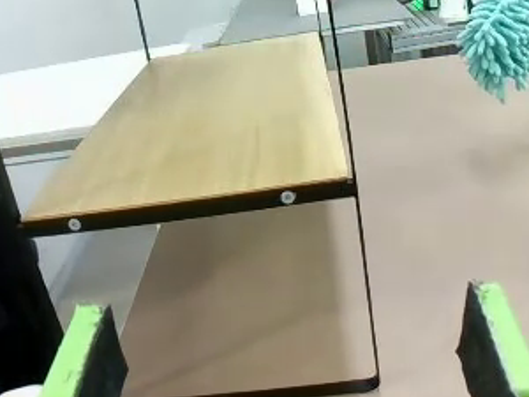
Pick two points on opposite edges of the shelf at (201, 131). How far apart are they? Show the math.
Physical span ≈ 19.1 cm
Endpoints: (76, 149), (336, 113)
Apparent span = √((336 − 76)² + (149 − 113)²) = 262 px
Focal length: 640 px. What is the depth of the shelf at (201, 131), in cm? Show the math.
Distance from the camera = focal length × physical span / apparent span = 640 × 19.1 / 262 = 46.7 cm
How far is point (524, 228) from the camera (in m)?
0.545
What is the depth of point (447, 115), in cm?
84.0
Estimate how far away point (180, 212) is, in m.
0.358
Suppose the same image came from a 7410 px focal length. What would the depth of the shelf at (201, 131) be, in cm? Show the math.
Distance from the camera = focal length × physical span / apparent span = 7410 × 19.1 / 262 = 540.2 cm
